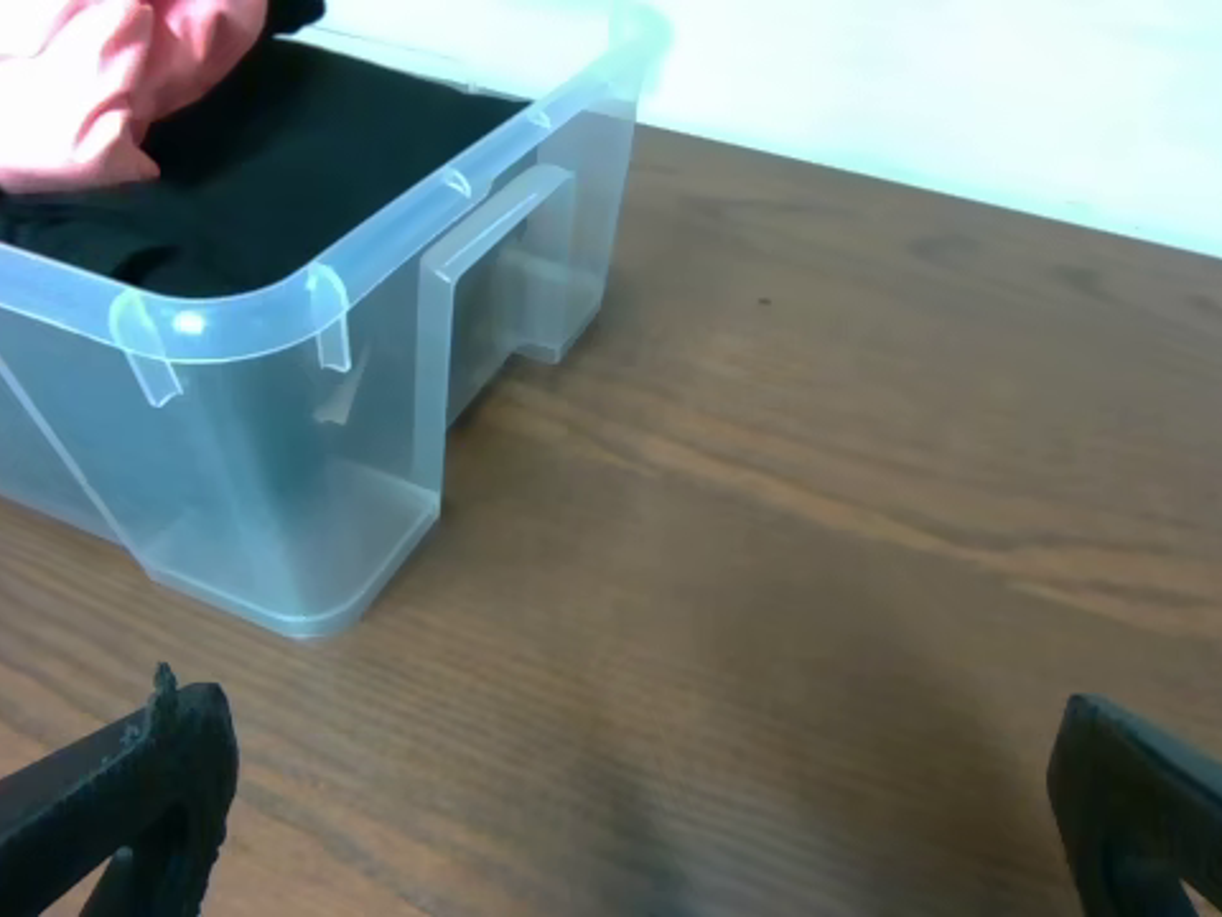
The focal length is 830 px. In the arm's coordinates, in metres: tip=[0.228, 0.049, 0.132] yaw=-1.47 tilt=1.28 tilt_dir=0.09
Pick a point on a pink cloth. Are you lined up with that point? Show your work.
Pink cloth: at (1, 92)
Spot straight below the gripper: below the picture
Offset right in the picture ≈ -0.197 m
Offset up in the picture ≈ 0.209 m
Picture right, in the arm's axes = (cos(yaw), sin(yaw)) = (cos(-1.47), sin(-1.47)) = (0.101, -0.995)
Picture up, in the arm's axes = (-sin(yaw), cos(yaw)) = (0.995, 0.101)
Move = offset right × picture right + offset up × picture up = -0.197 × (0.101, -0.995) + 0.209 × (0.995, 0.101) = (0.188, 0.217) m
Goal = tip + move = (0.228, 0.049) + (0.188, 0.217) = (0.416, 0.266) m
Distance to move = √(0.188² + 0.217²) = 0.287 m
Lined up (within 0.02 m)? 0.287 ≥ 0.02, so no
